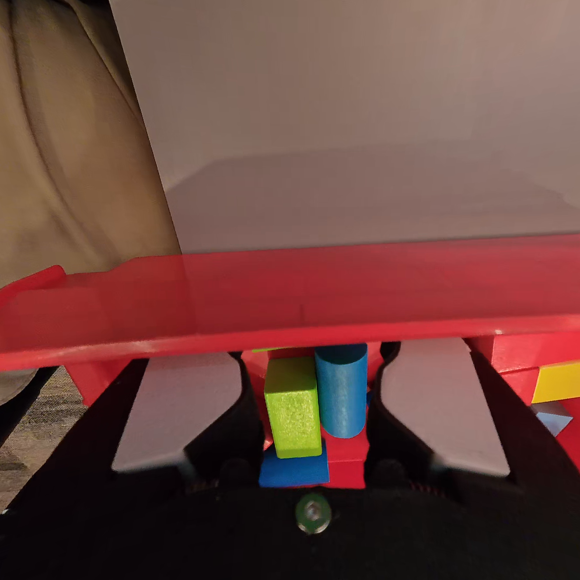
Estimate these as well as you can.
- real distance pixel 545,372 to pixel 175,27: 9.3 inches
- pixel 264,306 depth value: 3.1 inches
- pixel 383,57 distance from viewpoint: 4.9 inches
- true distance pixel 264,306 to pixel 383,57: 4.6 inches
